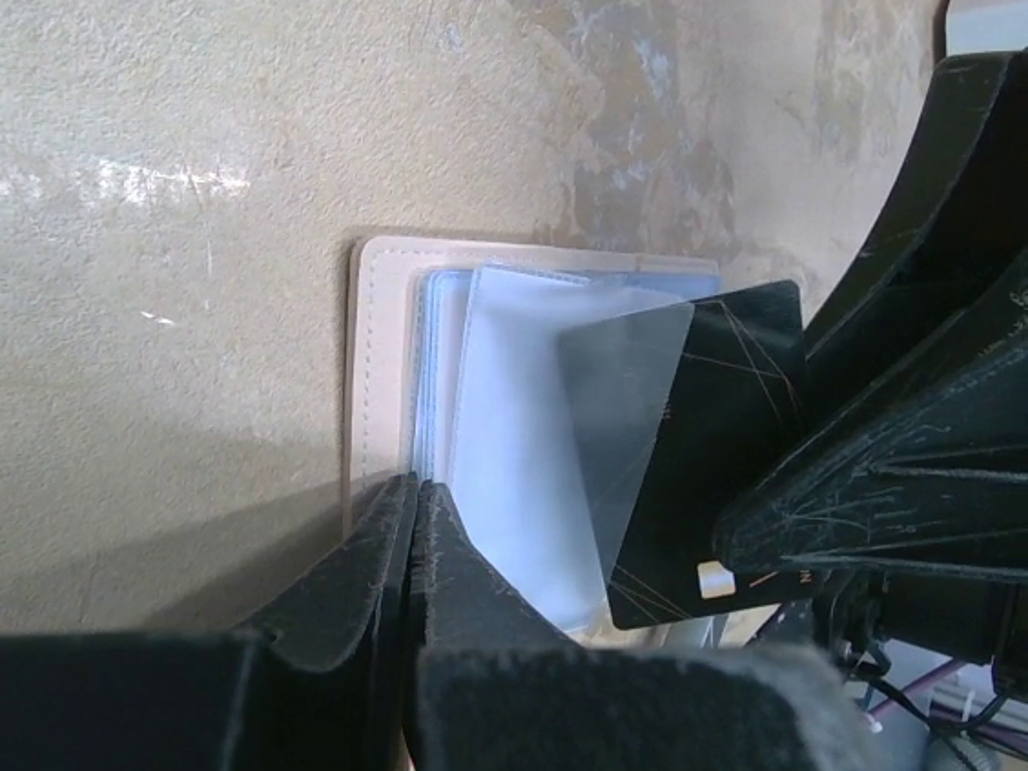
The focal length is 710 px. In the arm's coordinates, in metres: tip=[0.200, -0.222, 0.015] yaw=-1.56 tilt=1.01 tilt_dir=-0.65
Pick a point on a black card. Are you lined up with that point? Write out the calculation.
Black card: pixel (708, 443)
Going straight down, the gripper lands at: (396, 488)
Gap right in the picture ~ 0.066 m
Gap up in the picture ~ 0.006 m
Picture right, in the arm's axes = (cos(yaw), sin(yaw)) = (cos(-1.56), sin(-1.56)) = (0.011, -1.000)
Picture up, in the arm's axes = (-sin(yaw), cos(yaw)) = (1.000, 0.011)
Move = gap right * picture right + gap up * picture up = 0.066 * (0.011, -1.000) + 0.006 * (1.000, 0.011) = (0.007, -0.066) m
Target = tip + move = (0.200, -0.222) + (0.007, -0.066) = (0.207, -0.288) m
Distance to move = sqrt(0.007**2 + (-0.066)**2) = 0.066 m
Lined up (within 0.02 m)? 0.066 >= 0.02, so no
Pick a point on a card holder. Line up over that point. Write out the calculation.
Card holder: pixel (390, 372)
Going straight down, the gripper lands at: (396, 488)
Gap right in the picture ~ -0.004 m
Gap up in the picture ~ 0.025 m
Picture right, in the arm's axes = (cos(yaw), sin(yaw)) = (cos(-1.56), sin(-1.56)) = (0.011, -1.000)
Picture up, in the arm's axes = (-sin(yaw), cos(yaw)) = (1.000, 0.011)
Move = gap right * picture right + gap up * picture up = -0.004 * (0.011, -1.000) + 0.025 * (1.000, 0.011) = (0.025, 0.004) m
Target = tip + move = (0.200, -0.222) + (0.025, 0.004) = (0.225, -0.218) m
Distance to move = sqrt(0.025**2 + 0.004**2) = 0.025 m
Lined up before moving (within 0.02 m)? 0.025 >= 0.02, so no
